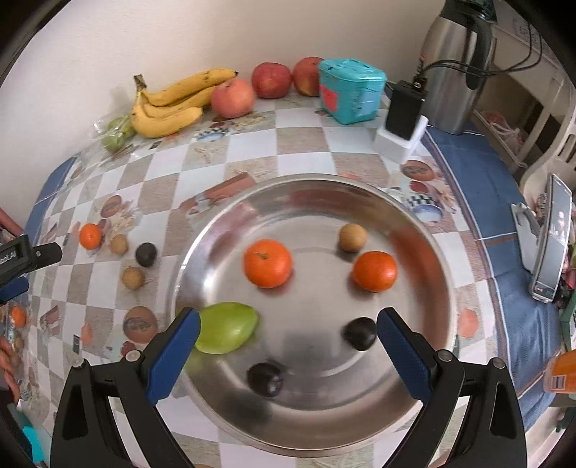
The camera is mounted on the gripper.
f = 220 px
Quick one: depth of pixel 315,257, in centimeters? The depth is 19.8cm.
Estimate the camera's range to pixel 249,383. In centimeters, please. Around 14.3cm.
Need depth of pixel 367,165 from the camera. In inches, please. It's roughly 9.5in from the lens.
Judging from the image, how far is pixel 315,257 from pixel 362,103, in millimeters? Around 228mm.
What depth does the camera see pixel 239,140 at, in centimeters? It's 27.8cm away.
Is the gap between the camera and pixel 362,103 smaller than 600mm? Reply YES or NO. YES.
